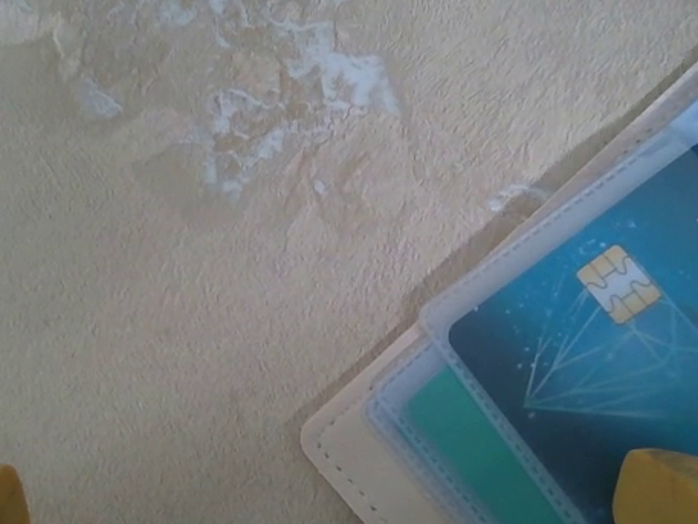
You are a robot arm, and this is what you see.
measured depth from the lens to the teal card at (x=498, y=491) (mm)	105
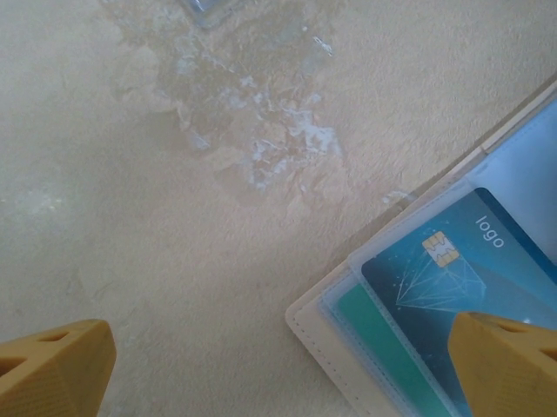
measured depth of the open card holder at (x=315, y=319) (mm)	132
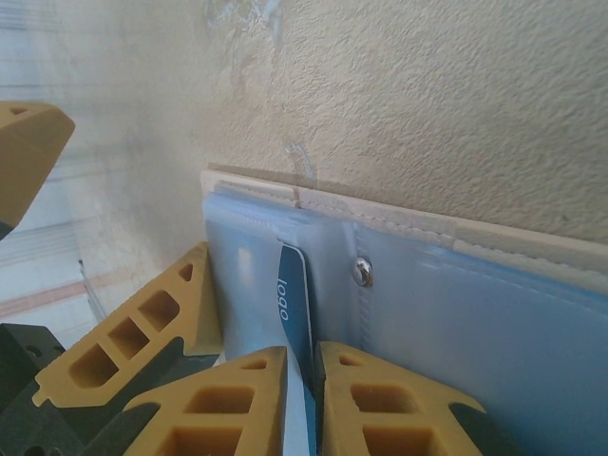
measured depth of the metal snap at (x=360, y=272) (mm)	87
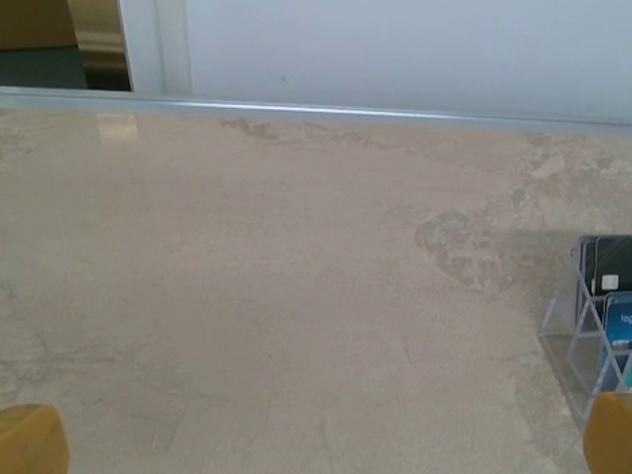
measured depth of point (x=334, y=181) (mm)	441
